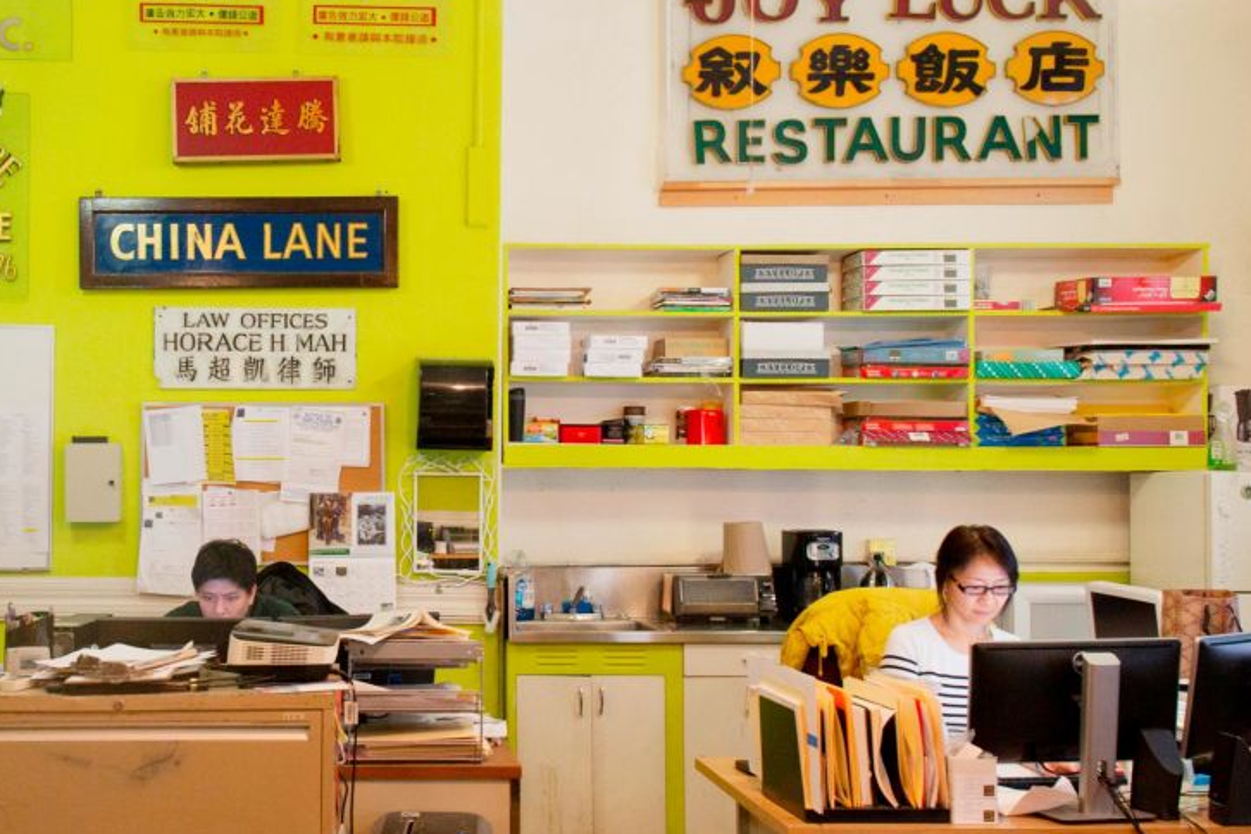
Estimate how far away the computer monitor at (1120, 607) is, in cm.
341.6
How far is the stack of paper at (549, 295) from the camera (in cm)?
530.5
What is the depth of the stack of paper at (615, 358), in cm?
525.4
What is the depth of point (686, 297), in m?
5.297
